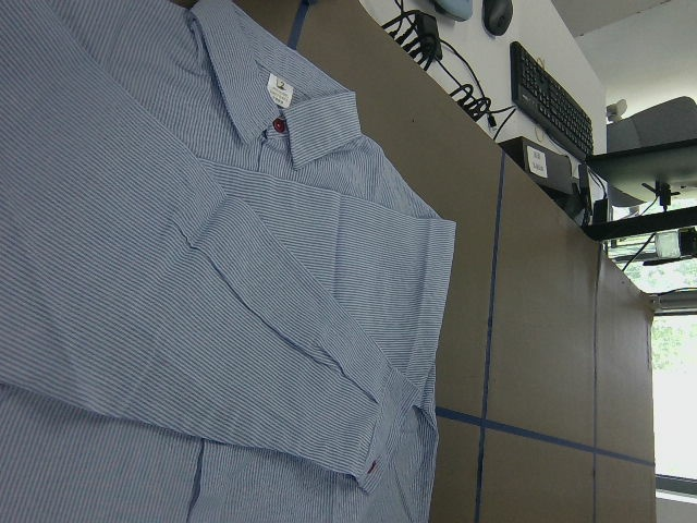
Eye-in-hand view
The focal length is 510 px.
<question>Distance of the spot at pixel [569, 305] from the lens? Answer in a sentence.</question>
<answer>The distance from the camera to the spot at pixel [569, 305] is 89.9 centimetres.</answer>
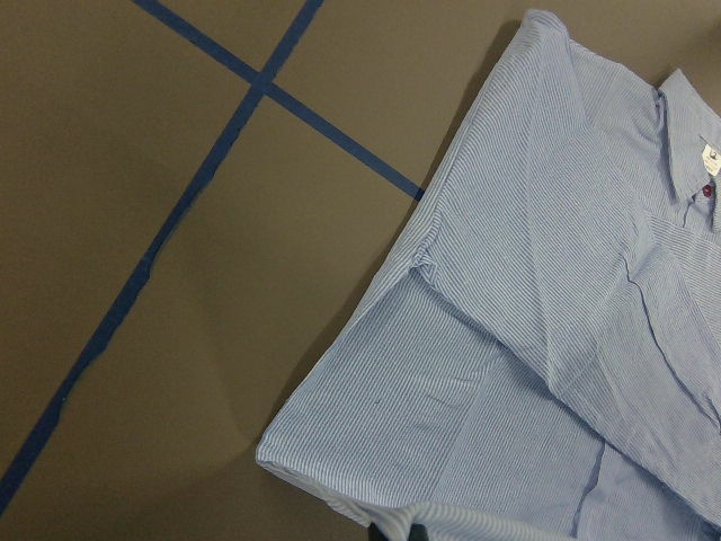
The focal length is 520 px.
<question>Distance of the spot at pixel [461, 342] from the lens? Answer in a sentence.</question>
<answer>The distance from the camera to the spot at pixel [461, 342] is 39.3 centimetres.</answer>
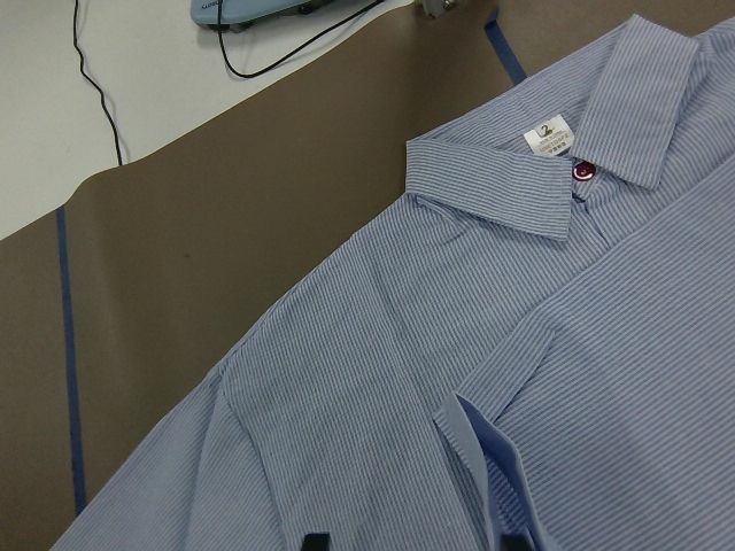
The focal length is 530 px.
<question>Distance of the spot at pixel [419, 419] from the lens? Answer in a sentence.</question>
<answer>The distance from the camera to the spot at pixel [419, 419] is 30.8 centimetres.</answer>
